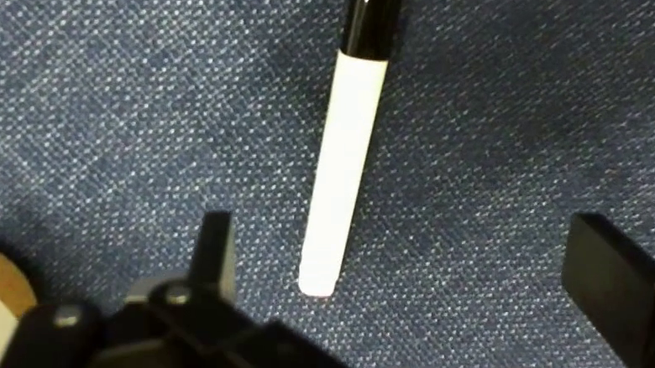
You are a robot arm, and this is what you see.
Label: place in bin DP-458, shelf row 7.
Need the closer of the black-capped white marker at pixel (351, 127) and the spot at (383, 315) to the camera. black-capped white marker at pixel (351, 127)
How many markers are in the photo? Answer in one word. One
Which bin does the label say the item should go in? The item should go in bin DP-458.
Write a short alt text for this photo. A white and black pen-like object lies on dark blue woven fabric between the dark fingers of a gripper.
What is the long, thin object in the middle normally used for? It looks like a marker, which is normally used for writing or drawing.
